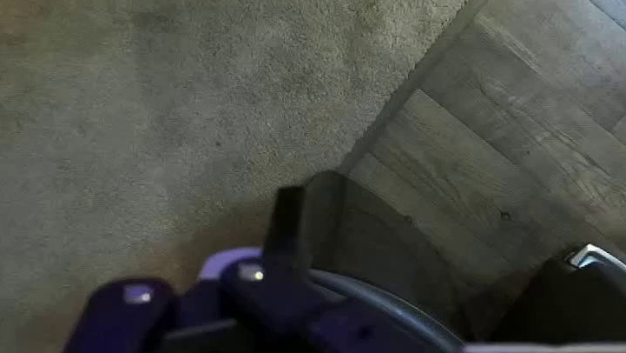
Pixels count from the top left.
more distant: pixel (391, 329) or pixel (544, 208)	pixel (544, 208)
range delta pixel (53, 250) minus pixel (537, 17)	0.21 m
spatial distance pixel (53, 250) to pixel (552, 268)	0.96 m
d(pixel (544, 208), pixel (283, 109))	0.52 m
